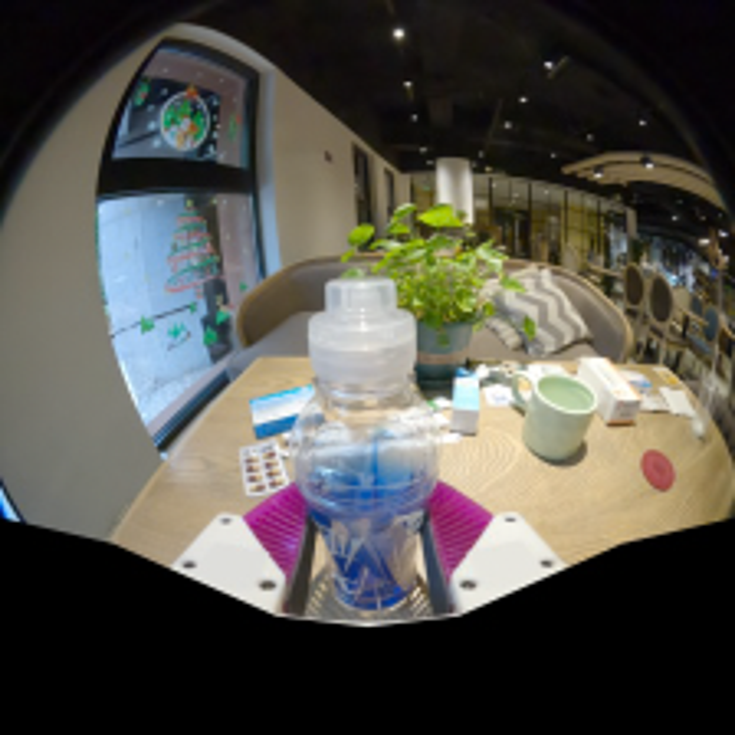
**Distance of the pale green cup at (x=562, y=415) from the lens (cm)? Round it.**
28 cm.

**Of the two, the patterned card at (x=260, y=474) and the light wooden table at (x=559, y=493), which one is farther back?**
The patterned card.

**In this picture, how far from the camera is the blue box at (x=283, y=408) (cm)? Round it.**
41 cm.

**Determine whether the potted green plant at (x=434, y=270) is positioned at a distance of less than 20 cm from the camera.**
No.

